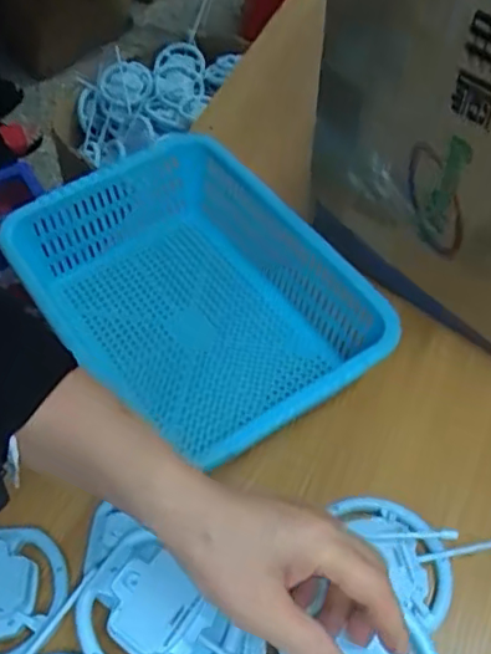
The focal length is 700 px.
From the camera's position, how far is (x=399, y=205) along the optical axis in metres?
0.552

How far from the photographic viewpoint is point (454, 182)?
0.498 m

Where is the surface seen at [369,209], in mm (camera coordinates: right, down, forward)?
(101, -95, 583)

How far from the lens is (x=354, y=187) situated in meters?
0.585

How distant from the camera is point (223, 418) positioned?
575 millimetres

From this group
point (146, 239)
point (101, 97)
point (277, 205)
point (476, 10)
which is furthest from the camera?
point (101, 97)

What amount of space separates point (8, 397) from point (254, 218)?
0.339 metres

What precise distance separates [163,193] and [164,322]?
0.136m

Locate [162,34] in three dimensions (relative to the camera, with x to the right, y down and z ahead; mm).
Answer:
(-274, -953, 2336)

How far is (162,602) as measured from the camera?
416mm

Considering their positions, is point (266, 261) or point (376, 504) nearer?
point (376, 504)

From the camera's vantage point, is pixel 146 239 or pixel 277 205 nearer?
pixel 277 205

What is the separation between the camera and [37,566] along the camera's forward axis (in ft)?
1.579

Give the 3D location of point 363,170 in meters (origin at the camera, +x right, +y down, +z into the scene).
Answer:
(0.092, -0.122, 0.564)

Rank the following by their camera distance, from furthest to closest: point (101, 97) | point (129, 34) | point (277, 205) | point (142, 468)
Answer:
point (129, 34)
point (101, 97)
point (277, 205)
point (142, 468)

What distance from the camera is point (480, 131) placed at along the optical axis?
1.502 ft

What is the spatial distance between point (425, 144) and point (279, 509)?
28.4 centimetres

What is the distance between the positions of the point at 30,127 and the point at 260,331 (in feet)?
5.617

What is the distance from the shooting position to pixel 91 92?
4.696ft

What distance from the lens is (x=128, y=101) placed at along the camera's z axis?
1425 mm

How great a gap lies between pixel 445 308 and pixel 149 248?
273mm

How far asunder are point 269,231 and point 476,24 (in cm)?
24.6

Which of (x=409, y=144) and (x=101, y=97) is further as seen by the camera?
(x=101, y=97)
